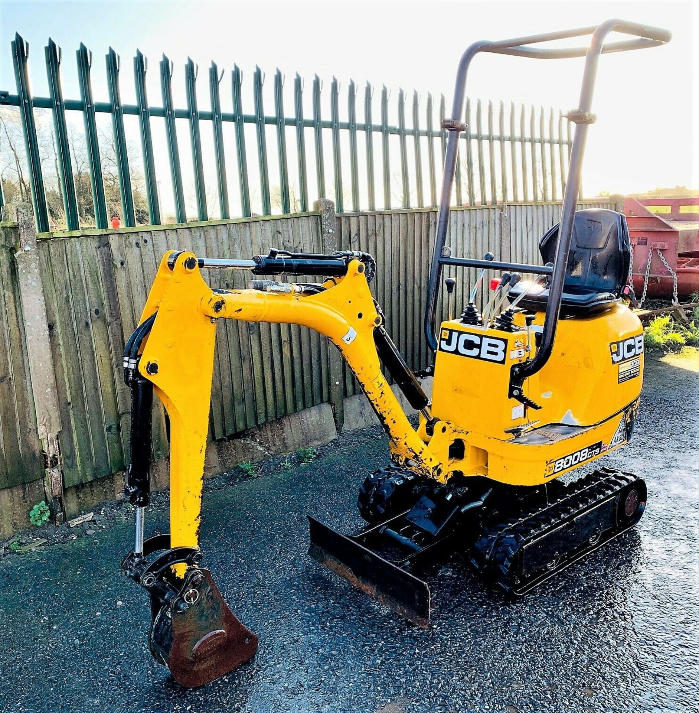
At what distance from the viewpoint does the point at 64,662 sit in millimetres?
3369

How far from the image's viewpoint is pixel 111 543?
14.8 feet

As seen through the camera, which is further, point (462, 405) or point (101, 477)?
point (101, 477)

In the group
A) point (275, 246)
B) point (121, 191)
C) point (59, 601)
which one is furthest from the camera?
point (275, 246)

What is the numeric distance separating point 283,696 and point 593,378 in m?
2.58

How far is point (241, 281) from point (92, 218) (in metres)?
1.28

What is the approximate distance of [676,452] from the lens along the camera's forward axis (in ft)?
19.5

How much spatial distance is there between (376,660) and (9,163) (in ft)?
12.9

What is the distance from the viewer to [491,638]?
138 inches

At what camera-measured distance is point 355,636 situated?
11.5ft

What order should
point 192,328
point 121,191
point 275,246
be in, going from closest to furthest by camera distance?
point 192,328, point 121,191, point 275,246

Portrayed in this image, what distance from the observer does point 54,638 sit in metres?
3.55

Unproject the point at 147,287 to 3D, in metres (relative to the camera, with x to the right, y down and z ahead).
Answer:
(-1.53, -0.52, 4.96)

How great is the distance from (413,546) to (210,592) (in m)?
1.41

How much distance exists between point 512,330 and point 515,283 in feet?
1.81

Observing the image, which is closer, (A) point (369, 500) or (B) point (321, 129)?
(A) point (369, 500)

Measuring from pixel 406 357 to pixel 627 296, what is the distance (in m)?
2.62

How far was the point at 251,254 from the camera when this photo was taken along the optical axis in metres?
5.55

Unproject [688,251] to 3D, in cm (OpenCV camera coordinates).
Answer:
(586, -181, 1130)

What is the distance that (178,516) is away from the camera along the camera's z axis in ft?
9.99

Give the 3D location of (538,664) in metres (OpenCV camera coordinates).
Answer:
(0.96, 1.56, 3.31)

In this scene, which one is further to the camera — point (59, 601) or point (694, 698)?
point (59, 601)

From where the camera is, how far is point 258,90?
545 centimetres
